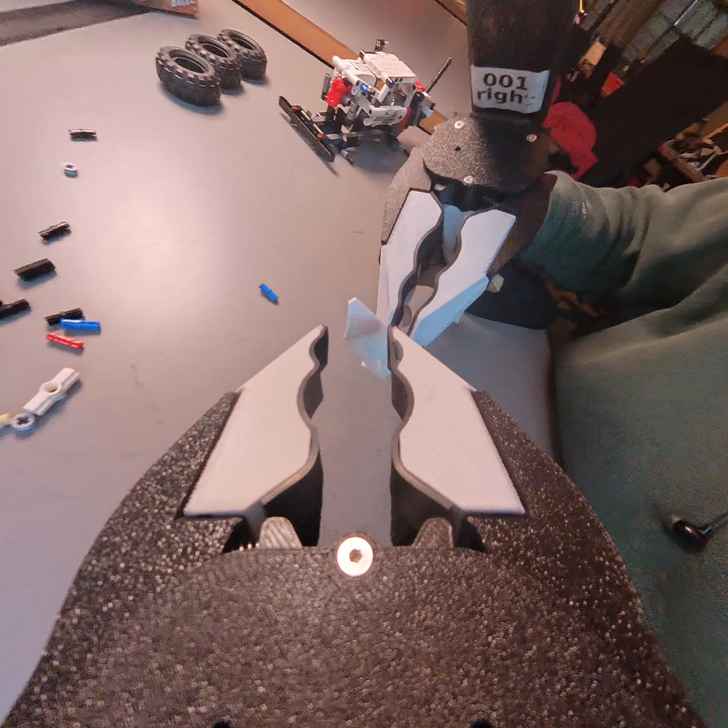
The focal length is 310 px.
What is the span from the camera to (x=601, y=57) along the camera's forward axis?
312.1 cm

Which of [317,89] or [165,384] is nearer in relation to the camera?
[165,384]

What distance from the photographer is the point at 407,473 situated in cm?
7.1

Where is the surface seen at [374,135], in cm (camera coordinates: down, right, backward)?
(-30.6, 1.3, -40.9)

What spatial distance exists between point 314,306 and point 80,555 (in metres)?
0.196

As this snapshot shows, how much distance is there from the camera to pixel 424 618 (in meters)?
0.045

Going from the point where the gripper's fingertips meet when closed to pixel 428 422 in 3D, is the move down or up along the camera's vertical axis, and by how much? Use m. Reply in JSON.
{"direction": "down", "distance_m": 0.031}

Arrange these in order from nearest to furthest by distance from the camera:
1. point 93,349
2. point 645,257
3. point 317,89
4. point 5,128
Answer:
point 93,349, point 5,128, point 645,257, point 317,89

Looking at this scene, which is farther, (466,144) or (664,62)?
(664,62)

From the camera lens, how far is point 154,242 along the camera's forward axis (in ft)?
0.716

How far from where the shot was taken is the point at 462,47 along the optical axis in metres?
0.926

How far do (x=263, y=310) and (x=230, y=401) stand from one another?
0.152 meters

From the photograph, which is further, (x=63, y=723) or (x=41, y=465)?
(x=41, y=465)

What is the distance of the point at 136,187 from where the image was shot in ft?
0.768

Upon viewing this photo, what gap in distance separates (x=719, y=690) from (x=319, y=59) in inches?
31.42

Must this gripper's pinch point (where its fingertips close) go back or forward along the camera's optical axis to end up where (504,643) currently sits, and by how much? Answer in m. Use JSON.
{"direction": "back", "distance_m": 0.110}

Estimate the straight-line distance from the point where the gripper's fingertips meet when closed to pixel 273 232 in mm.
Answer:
179

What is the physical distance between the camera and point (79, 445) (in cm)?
14.9

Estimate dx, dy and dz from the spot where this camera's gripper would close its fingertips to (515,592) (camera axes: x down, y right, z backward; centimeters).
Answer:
(5.0, 2.4, 10.5)

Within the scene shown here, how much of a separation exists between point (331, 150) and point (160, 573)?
1.472 feet

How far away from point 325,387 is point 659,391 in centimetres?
25.8

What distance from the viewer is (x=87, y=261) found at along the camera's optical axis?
0.192m

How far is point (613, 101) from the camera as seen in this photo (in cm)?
99.3

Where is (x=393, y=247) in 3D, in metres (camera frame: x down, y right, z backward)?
(-0.070, 0.018, -0.183)

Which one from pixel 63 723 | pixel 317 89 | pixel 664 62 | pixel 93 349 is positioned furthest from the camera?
pixel 664 62

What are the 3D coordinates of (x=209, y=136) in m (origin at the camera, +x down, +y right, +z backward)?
(-0.221, -0.150, -0.297)

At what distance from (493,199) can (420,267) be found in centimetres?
5.8
